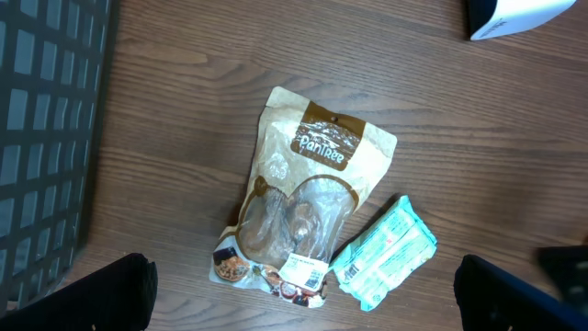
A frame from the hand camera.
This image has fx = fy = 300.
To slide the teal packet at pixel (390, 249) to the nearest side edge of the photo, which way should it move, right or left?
Right.
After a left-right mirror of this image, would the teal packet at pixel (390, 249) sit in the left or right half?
Left.
